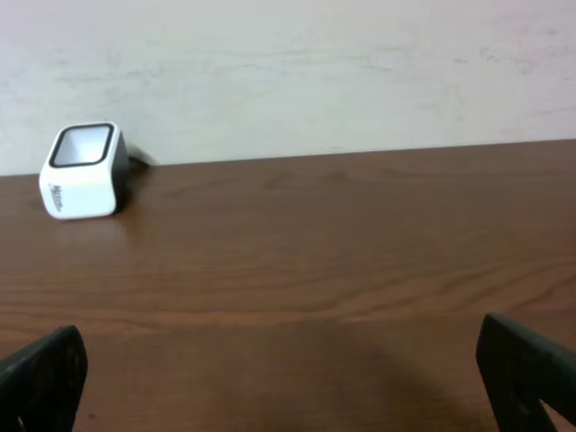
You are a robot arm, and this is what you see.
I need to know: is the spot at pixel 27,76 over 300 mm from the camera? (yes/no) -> yes
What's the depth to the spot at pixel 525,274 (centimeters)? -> Depth: 35.3 cm.
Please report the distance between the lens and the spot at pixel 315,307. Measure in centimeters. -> It's about 32.9 cm away.
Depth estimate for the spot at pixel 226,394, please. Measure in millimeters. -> Its depth is about 262 mm.
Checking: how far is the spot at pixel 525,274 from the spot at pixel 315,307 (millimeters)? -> Just about 192 mm.
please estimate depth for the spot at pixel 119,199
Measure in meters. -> About 0.486 m from the camera.
